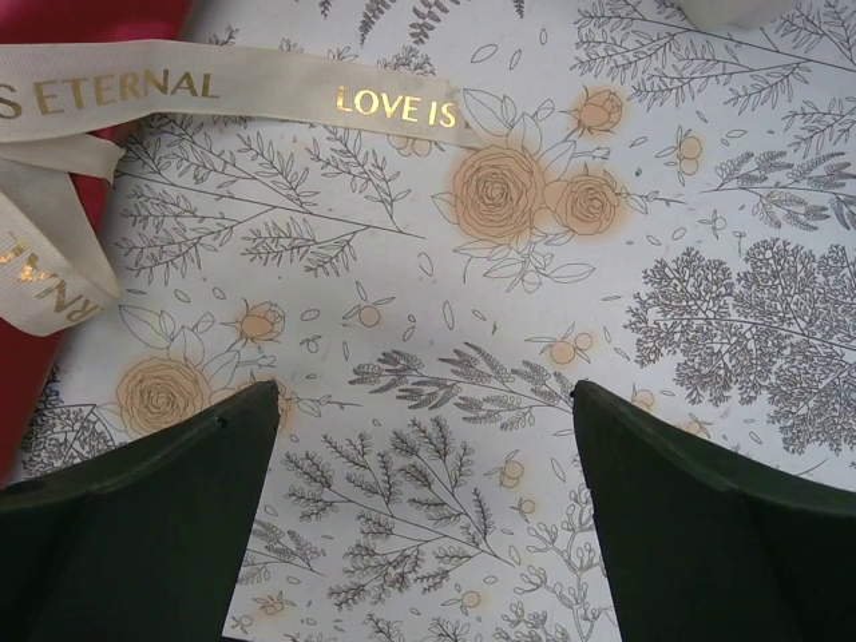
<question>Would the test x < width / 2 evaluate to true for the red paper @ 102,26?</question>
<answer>Yes.</answer>
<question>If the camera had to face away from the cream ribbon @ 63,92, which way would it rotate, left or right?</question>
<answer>Right.</answer>
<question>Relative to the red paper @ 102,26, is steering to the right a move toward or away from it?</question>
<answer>Away from.</answer>
